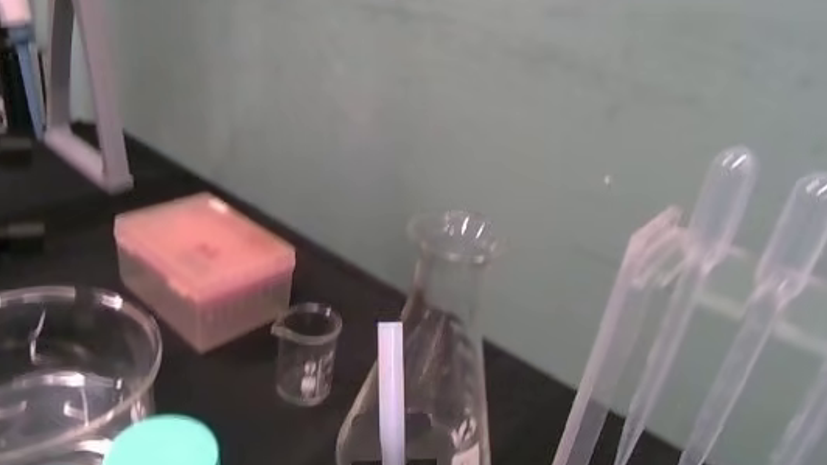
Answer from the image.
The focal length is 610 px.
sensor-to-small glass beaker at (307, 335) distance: 39.2 cm
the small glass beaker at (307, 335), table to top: 5.1 cm
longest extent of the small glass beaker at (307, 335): 6.3 cm
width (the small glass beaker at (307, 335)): 3.4 cm
